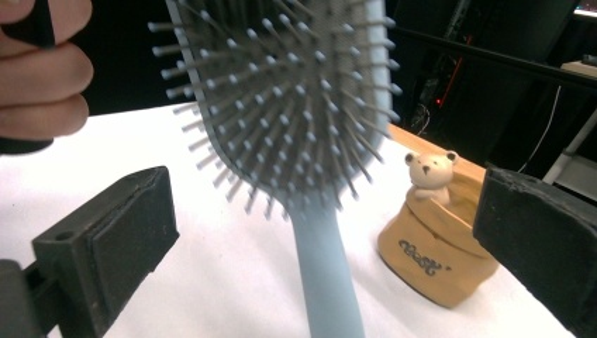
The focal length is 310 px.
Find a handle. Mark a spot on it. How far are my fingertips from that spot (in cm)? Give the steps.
Where the fingertips would meet: pixel (322, 186), depth: about 11.2 cm
Handle: pixel (320, 275), depth: about 13.8 cm
Ahead = object depth - fingertip depth = 13.8 - 11.2 = 2.6 cm
Right of the fingertips: about 0.1 cm
Down from the fingertips: about 4.1 cm
Straight-line distance = sqrt(ahead^2 + right^2 + down^2) = sqrt(2.6^2 + 0.1^2 + 4.1^2) = 4.9 cm
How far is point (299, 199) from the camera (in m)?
0.124
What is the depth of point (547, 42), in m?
1.217
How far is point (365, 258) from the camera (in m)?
0.258
